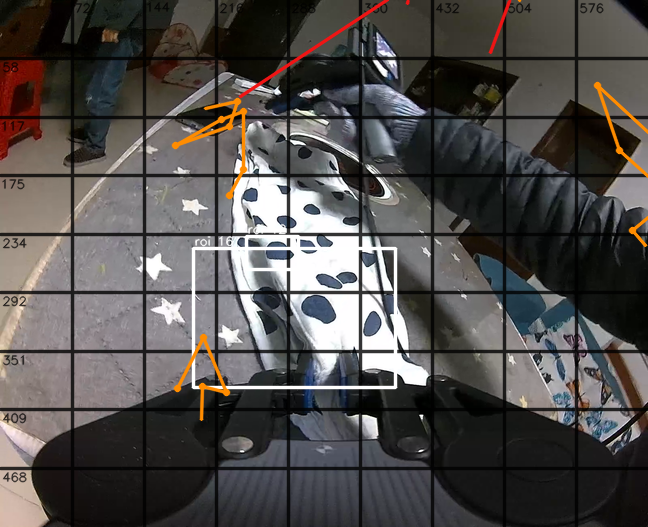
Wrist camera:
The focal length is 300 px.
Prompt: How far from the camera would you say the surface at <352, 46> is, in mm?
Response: 245 millimeters

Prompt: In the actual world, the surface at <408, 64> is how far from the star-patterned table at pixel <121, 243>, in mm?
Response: 5377 millimeters

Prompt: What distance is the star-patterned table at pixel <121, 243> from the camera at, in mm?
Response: 188 millimeters

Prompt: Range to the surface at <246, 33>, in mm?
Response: 3237 millimeters

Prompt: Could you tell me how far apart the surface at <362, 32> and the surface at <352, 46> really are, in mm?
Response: 32 millimeters

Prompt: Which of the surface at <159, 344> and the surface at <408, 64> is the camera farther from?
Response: the surface at <408, 64>

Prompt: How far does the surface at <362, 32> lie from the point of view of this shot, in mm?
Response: 247 millimeters

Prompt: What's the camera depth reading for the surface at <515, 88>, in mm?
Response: 2228 millimeters

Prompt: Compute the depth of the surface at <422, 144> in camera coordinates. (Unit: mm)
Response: 261 millimeters

